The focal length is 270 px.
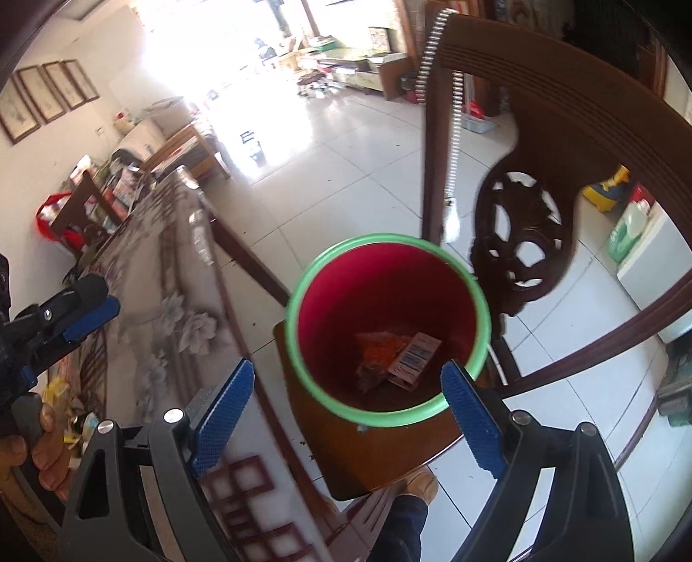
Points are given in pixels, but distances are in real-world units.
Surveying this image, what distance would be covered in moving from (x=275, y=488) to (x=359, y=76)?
2875mm

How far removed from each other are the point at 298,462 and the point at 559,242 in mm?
419

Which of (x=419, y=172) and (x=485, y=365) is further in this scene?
(x=419, y=172)

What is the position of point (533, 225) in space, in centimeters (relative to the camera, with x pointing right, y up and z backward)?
(21.8, 6.7, -25.2)

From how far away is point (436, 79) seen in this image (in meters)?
0.26

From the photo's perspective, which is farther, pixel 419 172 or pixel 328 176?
pixel 328 176

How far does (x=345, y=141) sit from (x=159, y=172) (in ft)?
4.96

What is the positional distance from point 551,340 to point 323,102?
109.58 inches

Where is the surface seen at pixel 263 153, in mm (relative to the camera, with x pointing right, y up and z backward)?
(-695, 1083, -2019)

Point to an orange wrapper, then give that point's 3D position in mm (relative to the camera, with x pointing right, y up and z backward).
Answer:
[381, 351], at (67, -132, -487)

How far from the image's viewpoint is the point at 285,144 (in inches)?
78.44

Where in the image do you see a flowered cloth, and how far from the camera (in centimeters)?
[181,303], 30.6 centimeters

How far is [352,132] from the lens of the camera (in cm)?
180.1

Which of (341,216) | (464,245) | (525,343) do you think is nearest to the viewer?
(525,343)

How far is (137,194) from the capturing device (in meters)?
1.30

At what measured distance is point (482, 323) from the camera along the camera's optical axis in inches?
10.81

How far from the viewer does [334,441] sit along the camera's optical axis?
1.515ft

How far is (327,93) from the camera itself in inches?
96.17

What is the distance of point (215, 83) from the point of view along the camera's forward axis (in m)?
3.54

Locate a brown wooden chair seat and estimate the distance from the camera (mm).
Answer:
(368, 451), 441 mm

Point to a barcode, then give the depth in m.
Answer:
(416, 355), 0.468 m
